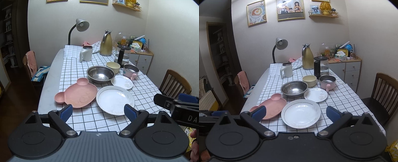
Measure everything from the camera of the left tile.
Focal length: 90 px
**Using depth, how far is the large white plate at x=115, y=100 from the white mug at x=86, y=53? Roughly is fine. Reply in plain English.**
Looks like 50 centimetres.

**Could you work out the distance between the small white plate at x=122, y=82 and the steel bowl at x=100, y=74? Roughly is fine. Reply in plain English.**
Best guess: 16 centimetres.

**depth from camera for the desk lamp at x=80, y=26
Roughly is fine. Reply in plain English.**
Estimated at 84 centimetres.

